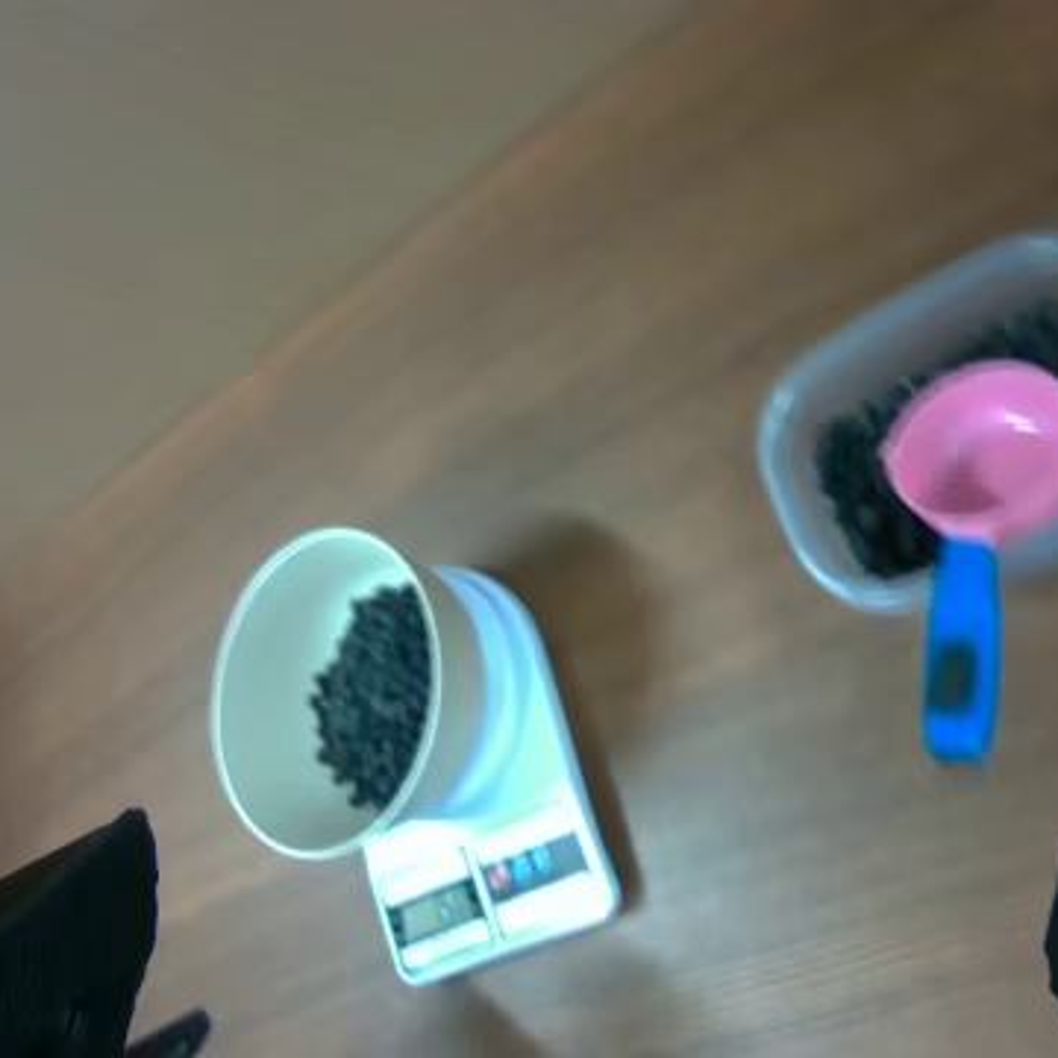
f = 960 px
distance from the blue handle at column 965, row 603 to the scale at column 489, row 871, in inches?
Roughly 11.9 in.
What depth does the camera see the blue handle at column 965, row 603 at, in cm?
Roughly 34.4 cm.
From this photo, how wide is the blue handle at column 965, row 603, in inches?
Roughly 1.0 in.
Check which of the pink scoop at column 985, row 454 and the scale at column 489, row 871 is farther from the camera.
The scale.
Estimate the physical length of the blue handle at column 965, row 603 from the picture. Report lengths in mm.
Roughly 80 mm.
